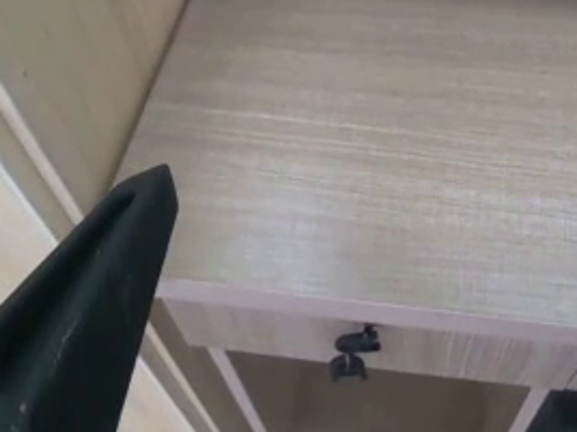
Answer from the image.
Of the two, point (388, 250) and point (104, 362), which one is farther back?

point (388, 250)

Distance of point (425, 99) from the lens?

0.480 metres

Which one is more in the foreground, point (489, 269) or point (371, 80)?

point (489, 269)

